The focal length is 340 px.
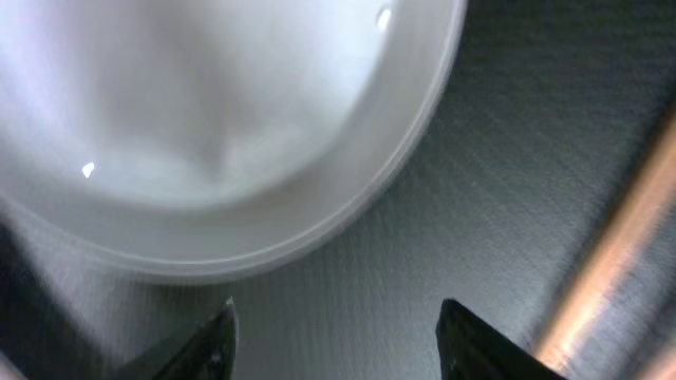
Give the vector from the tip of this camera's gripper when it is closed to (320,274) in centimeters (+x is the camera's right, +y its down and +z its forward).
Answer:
(-0.6, 0.1, 4.7)

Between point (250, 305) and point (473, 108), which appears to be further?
point (250, 305)

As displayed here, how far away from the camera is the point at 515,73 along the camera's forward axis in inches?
4.61

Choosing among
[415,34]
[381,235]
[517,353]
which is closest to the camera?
[517,353]

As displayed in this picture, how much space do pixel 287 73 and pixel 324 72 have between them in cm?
1.3

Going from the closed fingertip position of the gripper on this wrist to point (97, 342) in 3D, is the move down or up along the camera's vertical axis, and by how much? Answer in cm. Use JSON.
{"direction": "down", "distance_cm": 3.8}

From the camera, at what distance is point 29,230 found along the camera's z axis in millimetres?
150

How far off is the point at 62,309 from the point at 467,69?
20.3cm

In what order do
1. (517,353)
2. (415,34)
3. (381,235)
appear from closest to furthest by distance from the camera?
(517,353), (415,34), (381,235)

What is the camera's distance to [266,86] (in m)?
0.123

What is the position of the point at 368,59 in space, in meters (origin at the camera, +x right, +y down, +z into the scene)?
(0.011, -0.044, 0.116)

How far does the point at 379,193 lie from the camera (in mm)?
131

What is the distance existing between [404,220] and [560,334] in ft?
0.259

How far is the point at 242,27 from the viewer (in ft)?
0.392

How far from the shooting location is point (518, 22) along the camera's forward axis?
113 millimetres

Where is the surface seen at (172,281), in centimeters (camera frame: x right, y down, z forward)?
(-7.1, 4.0, 14.9)

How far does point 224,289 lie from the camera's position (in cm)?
14.7

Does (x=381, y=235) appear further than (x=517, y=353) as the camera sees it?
Yes

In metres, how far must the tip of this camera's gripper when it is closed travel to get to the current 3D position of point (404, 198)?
0.055

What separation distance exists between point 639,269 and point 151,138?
0.192 meters

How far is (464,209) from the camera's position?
13.0 cm

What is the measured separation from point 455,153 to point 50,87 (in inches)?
6.11

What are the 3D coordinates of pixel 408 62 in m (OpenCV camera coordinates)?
(0.025, -0.043, 0.116)

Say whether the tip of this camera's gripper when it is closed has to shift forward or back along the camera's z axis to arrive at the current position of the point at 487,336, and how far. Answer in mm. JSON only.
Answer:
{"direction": "back", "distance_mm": 25}

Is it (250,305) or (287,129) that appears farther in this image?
(250,305)

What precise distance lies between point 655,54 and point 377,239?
0.366 ft

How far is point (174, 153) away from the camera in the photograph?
0.434 feet
